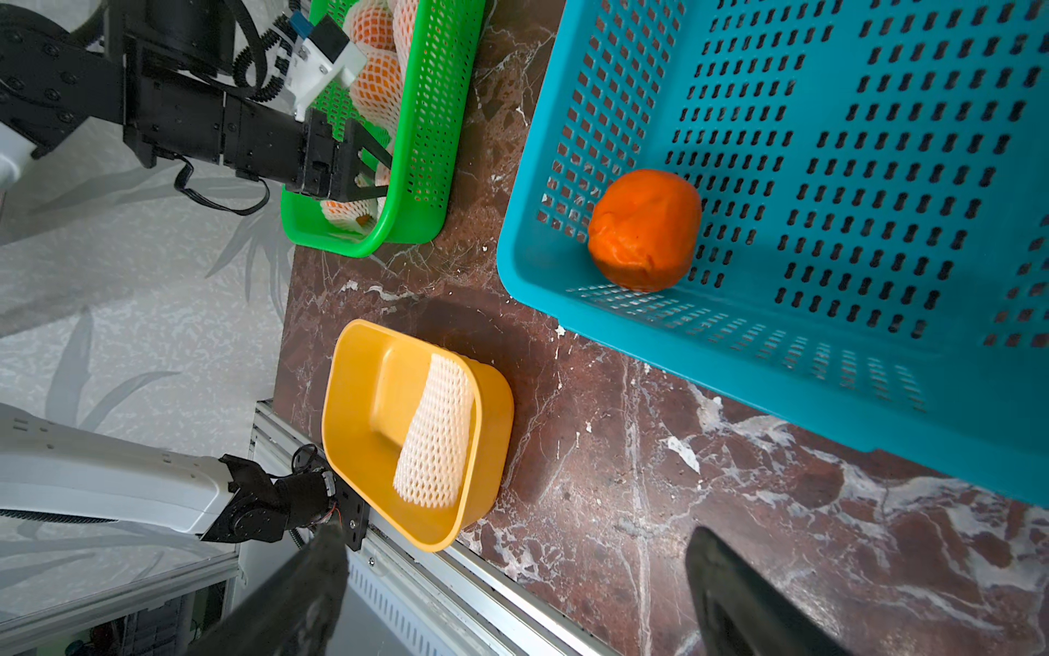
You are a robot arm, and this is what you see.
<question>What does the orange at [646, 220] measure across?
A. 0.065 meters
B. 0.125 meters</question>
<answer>A. 0.065 meters</answer>
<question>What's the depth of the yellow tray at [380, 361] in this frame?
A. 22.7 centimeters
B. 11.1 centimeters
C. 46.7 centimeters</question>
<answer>C. 46.7 centimeters</answer>
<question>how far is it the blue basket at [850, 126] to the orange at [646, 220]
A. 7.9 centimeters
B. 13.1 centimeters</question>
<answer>B. 13.1 centimeters</answer>
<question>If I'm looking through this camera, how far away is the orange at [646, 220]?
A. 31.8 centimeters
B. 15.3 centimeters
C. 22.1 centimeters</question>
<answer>C. 22.1 centimeters</answer>
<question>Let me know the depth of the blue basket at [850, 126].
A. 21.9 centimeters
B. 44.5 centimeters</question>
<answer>A. 21.9 centimeters</answer>
